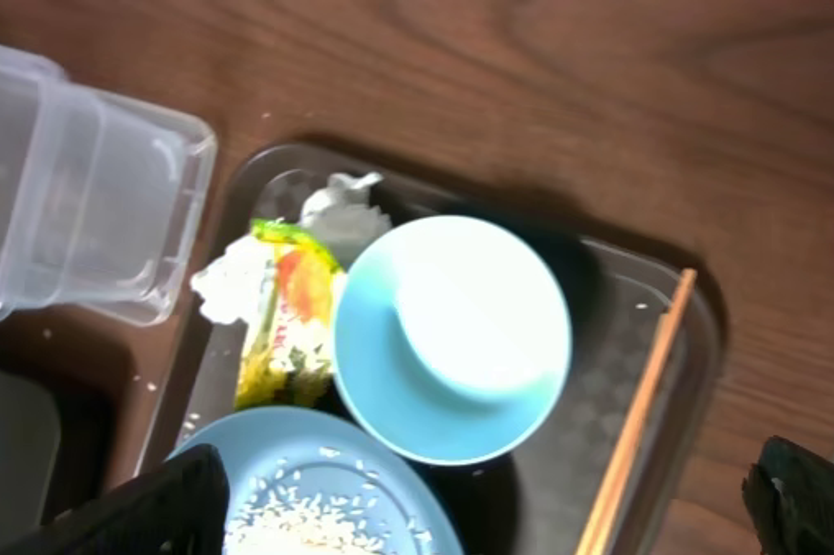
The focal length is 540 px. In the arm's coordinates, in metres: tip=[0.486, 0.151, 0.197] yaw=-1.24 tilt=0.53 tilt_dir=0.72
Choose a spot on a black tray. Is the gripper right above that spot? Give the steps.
Black tray: at (519, 498)
Going straight down, the gripper lands at: (553, 388)
Offset right in the picture ≈ -0.023 m
Offset up in the picture ≈ -0.066 m
Picture right, in the arm's axes = (cos(yaw), sin(yaw)) = (cos(-1.24), sin(-1.24)) = (0.325, -0.946)
Picture up, in the arm's axes = (-sin(yaw), cos(yaw)) = (0.946, 0.325)
Move = offset right * picture right + offset up * picture up = -0.023 * (0.325, -0.946) + (-0.066) * (0.946, 0.325) = (-0.070, 0.000) m
Goal = tip + move = (0.486, 0.151) + (-0.070, 0.000) = (0.416, 0.151) m
Length of the move = sqrt((-0.070)^2 + 0.000^2) = 0.070 m
Lined up (within 0.02 m)? 0.070 >= 0.02, so no
